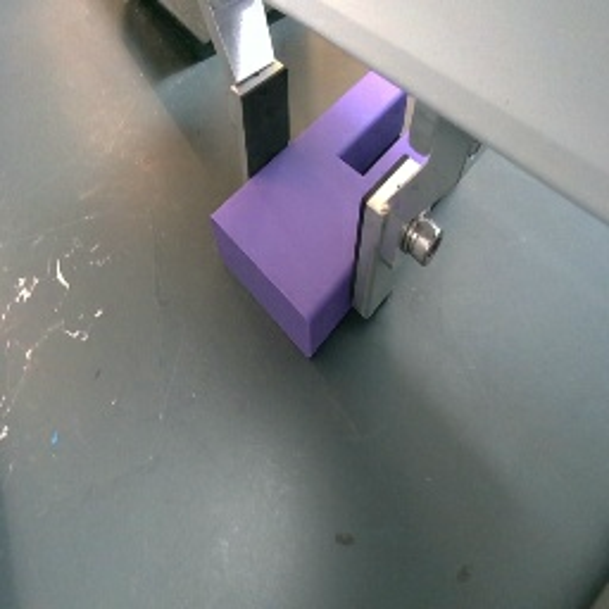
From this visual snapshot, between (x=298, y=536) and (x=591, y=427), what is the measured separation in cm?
9.8

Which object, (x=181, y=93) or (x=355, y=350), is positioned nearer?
(x=355, y=350)

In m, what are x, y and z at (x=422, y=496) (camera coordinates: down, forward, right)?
(0.044, 0.112, 0.038)

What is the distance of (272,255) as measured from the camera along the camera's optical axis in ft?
0.443

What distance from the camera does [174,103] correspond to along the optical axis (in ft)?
0.667

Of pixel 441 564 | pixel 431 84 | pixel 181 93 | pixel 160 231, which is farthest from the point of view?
pixel 181 93

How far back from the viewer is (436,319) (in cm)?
13.8

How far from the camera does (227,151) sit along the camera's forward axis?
0.185 metres

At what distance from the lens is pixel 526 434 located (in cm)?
11.9

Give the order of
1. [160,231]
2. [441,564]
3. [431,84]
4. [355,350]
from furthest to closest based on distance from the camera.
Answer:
[160,231] > [355,350] > [441,564] > [431,84]

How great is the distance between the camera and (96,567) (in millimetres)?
108

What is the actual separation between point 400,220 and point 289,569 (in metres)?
0.083

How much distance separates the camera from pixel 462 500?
11.1cm

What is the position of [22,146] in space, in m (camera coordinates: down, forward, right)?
(-0.063, 0.194, -0.145)

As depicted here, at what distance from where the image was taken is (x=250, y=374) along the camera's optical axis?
132 millimetres

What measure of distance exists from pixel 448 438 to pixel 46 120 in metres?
0.232

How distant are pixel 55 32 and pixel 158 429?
0.234 meters

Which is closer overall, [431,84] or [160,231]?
[431,84]

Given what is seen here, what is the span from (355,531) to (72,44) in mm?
271

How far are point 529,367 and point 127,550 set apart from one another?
139mm

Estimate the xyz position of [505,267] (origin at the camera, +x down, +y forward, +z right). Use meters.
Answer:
(-0.011, 0.147, 0.083)

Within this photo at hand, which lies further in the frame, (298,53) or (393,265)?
(298,53)

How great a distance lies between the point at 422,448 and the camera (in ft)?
0.388
